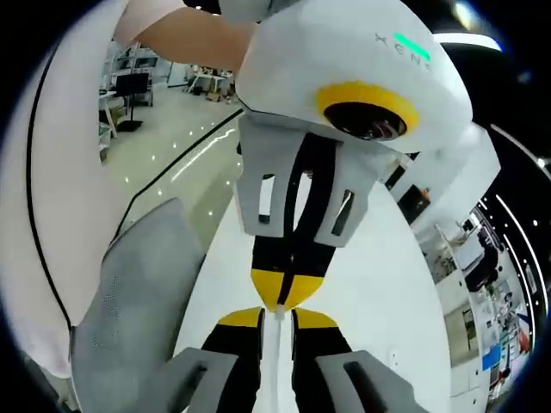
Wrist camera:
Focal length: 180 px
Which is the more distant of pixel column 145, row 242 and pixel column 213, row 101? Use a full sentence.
Depth comparison of pixel column 145, row 242 and pixel column 213, row 101: the farther is pixel column 213, row 101.
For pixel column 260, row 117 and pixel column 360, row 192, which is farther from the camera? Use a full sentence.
In this photo, of pixel column 260, row 117 and pixel column 360, row 192, the more distant one is pixel column 360, row 192.
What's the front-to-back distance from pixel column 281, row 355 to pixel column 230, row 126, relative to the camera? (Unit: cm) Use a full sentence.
The distance from the camera to pixel column 230, row 126 minus the distance to pixel column 281, row 355 comes out to 319 centimetres.
